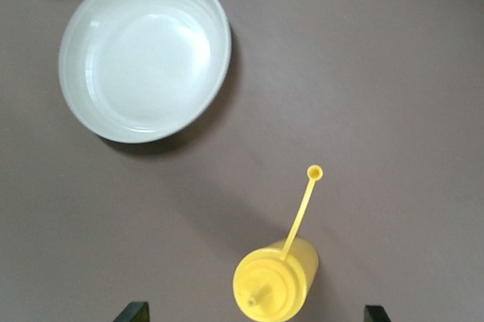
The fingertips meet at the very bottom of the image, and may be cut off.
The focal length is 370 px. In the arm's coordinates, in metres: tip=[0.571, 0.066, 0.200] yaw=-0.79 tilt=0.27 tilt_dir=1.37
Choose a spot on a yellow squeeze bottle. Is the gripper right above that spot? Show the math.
Yellow squeeze bottle: at (274, 281)
Spot straight below the gripper: (278, 291)
Offset right in the picture ≈ -0.003 m
Offset up in the picture ≈ 0.006 m
Picture right, in the arm's axes = (cos(yaw), sin(yaw)) = (cos(-0.79), sin(-0.79)) = (0.704, -0.710)
Picture up, in the arm's axes = (-sin(yaw), cos(yaw)) = (0.710, 0.704)
Move = offset right × picture right + offset up × picture up = -0.003 × (0.704, -0.710) + 0.006 × (0.710, 0.704) = (0.002, 0.006) m
Target = tip + move = (0.571, 0.066) + (0.002, 0.006) = (0.573, 0.072) m
Length of the move = √(0.002² + 0.006²) = 0.006 m
Lined up (within 0.02 m)? 0.006 < 0.02, so yes
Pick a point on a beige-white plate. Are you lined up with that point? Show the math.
Beige-white plate: at (144, 55)
Spot straight below the gripper: (278, 291)
Offset right in the picture ≈ -0.180 m
Offset up in the picture ≈ 0.232 m
Picture right, in the arm's axes = (cos(yaw), sin(yaw)) = (cos(-0.79), sin(-0.79)) = (0.704, -0.710)
Picture up, in the arm's axes = (-sin(yaw), cos(yaw)) = (0.710, 0.704)
Move = offset right × picture right + offset up × picture up = -0.180 × (0.704, -0.710) + 0.232 × (0.710, 0.704) = (0.038, 0.291) m
Target = tip + move = (0.571, 0.066) + (0.038, 0.291) = (0.609, 0.357) m
Length of the move = √(0.038² + 0.291²) = 0.293 m
Lined up (within 0.02 m)? 0.293 ≥ 0.02, so no
